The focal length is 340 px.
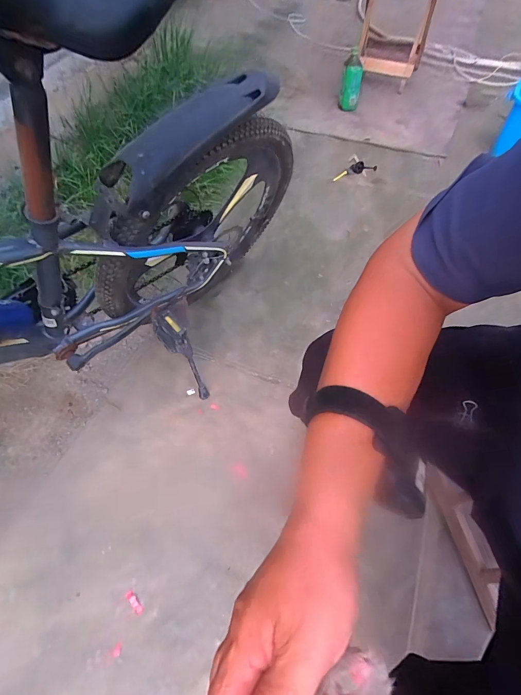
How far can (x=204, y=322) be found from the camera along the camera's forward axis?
94.6cm

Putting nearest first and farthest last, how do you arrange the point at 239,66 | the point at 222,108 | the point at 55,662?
the point at 222,108 < the point at 55,662 < the point at 239,66

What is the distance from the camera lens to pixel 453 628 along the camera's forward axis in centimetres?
60.5

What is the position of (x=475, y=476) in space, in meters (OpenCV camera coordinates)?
(0.241, 0.144, 0.379)

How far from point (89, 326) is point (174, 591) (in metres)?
0.546

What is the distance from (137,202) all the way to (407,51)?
1.661 metres

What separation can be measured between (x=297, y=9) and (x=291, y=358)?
6.773 feet

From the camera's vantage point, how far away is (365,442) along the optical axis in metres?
0.230

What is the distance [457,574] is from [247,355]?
640 millimetres

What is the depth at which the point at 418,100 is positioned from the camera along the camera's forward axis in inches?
58.75

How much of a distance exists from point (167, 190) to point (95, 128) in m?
0.963

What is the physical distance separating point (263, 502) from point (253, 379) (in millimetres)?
287

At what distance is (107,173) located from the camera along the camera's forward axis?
1.586 feet

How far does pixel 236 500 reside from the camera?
0.721 meters

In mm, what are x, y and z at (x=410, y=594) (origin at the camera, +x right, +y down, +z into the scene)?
(287, 474, 650)

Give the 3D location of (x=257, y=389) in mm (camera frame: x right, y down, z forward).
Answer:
(-7, 105, 846)

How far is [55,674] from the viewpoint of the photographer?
0.587 m

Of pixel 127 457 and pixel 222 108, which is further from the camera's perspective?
pixel 127 457

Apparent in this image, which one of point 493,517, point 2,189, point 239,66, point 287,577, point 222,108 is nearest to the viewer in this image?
point 287,577

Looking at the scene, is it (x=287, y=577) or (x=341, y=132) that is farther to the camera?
(x=341, y=132)

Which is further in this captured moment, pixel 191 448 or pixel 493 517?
pixel 191 448

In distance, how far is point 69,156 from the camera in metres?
1.166

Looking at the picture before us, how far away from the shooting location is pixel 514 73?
4.974ft
